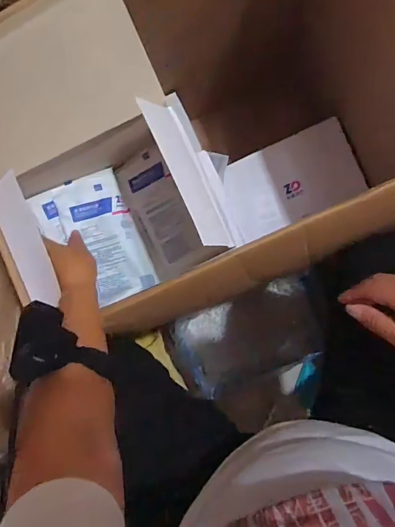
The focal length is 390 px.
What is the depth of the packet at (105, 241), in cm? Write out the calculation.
Endpoints: (78, 178), (128, 297)
Physical span ≈ 18.6 cm
Span in the image = √((128 - 78)² + (297 - 178)²) = 129 px
Depth = focal length · physical span / span in the image = 390 · 18.6 / 129 = 56.2 cm
